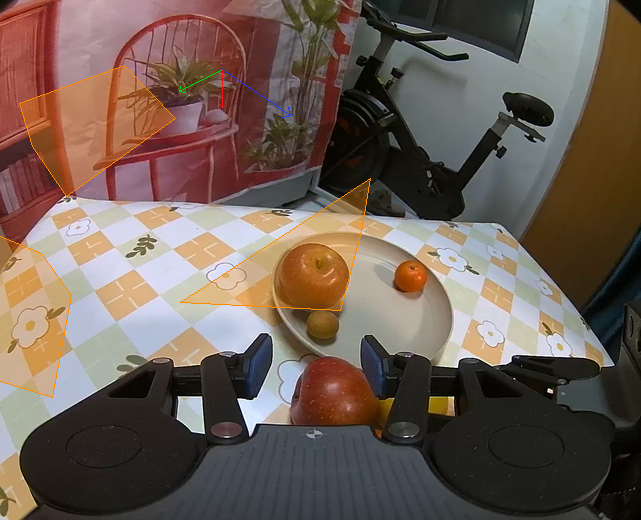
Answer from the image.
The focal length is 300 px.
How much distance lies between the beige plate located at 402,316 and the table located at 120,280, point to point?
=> about 31.5 cm
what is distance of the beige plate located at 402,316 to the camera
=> about 31.8 cm
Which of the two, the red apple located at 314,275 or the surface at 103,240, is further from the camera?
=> the surface at 103,240
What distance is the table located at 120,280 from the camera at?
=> about 27.8 cm
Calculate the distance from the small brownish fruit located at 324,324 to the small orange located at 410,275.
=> about 12.9 cm
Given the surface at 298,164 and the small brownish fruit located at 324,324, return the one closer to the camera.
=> the small brownish fruit located at 324,324
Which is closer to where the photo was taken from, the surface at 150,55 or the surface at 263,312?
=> the surface at 263,312
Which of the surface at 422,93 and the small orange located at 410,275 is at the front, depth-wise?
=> the small orange located at 410,275
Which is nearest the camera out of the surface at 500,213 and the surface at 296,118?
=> the surface at 296,118
